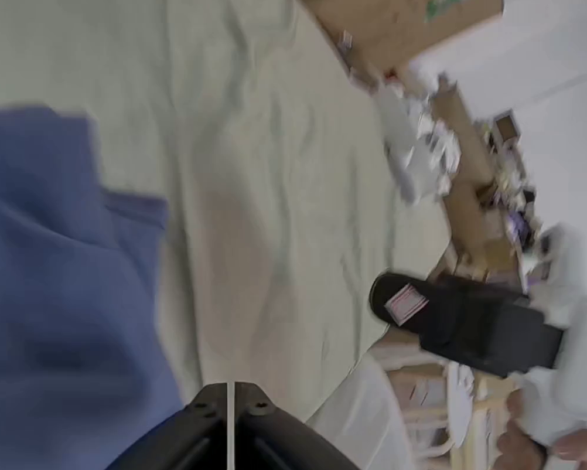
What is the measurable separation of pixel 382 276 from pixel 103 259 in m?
0.165

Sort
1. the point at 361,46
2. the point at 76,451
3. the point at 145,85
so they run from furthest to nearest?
the point at 361,46 > the point at 145,85 > the point at 76,451

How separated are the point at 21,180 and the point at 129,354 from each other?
97 millimetres

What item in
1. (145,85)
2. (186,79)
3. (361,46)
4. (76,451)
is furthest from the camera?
(361,46)

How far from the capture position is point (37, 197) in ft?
0.391

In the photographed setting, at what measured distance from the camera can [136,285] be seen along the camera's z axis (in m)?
0.151

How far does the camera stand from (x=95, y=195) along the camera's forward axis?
0.145m

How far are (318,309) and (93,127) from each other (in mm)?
228

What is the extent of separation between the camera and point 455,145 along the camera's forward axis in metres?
1.270

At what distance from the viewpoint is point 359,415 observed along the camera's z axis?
0.291 metres

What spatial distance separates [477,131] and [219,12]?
5.372 feet

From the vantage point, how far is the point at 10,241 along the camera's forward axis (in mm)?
106

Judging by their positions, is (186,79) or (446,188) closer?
(186,79)

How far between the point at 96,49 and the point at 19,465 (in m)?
0.241

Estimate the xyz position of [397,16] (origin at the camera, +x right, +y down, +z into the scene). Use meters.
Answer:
(0.291, -0.558, 0.728)

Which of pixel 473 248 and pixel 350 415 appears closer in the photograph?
pixel 350 415

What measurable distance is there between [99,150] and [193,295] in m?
0.101

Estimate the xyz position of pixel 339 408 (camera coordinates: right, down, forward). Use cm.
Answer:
(4.8, 15.8, 28.1)

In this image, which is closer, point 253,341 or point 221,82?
point 253,341

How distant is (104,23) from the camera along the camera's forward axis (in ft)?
0.605

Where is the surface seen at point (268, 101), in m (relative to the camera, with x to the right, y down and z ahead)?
(-0.023, -0.138, 0.329)

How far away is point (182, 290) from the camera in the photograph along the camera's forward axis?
0.181 metres

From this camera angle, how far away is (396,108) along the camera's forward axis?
2.383 feet
